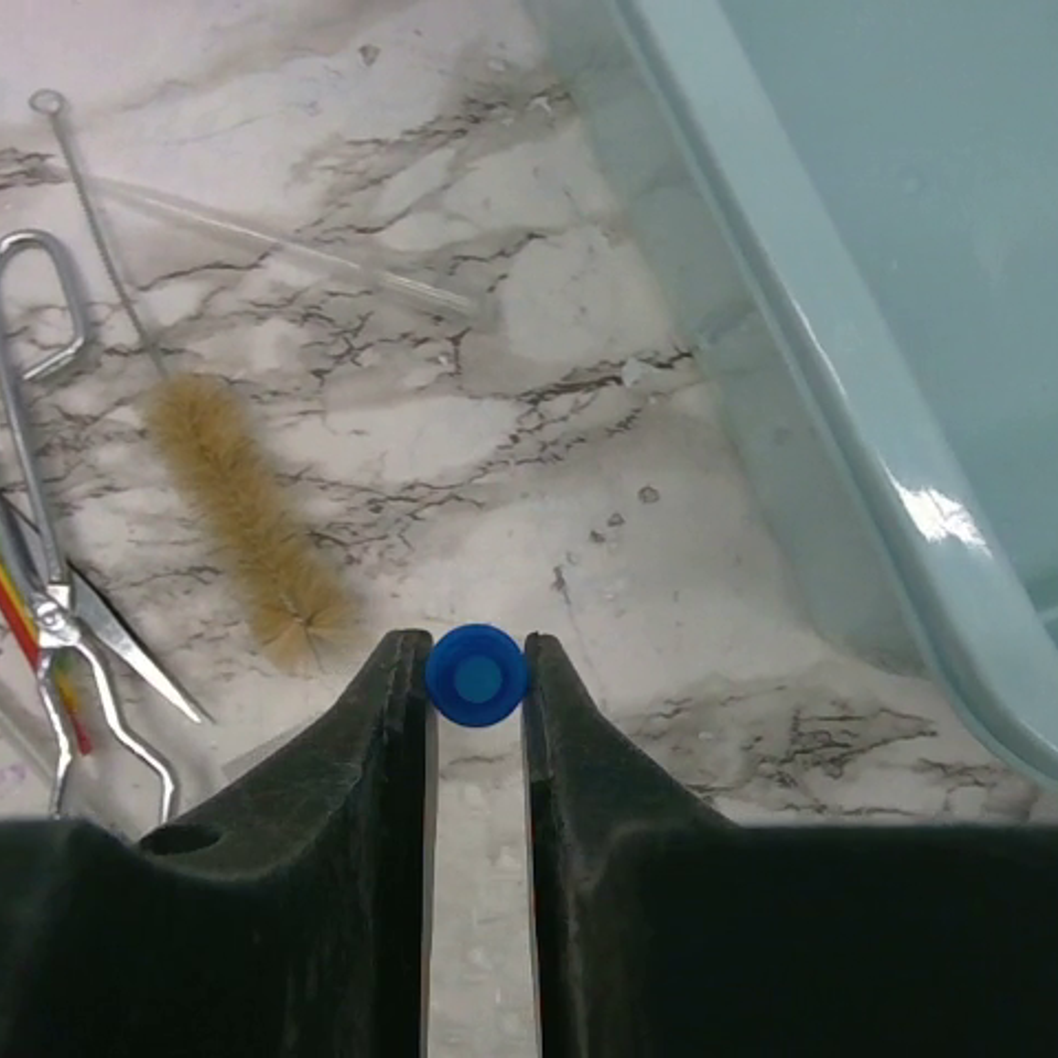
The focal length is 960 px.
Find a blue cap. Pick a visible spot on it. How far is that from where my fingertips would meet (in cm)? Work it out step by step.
Where the fingertips would meet: at (481, 656), depth ≈ 14.9 cm
Blue cap: at (472, 666), depth ≈ 12.0 cm
Ahead = object depth - fingertip depth = 12.0 - 14.9 = -2.9 cm
Right of the fingertips ≈ 0.0 cm
Down from the fingertips ≈ -0.2 cm
Straight-line distance = √(ahead² + right² + down²) = √((-2.9)² + 0.0² + (-0.2)²) = 2.9 cm
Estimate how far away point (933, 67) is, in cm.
28.9
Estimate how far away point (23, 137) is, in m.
0.300
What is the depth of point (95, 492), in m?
0.281
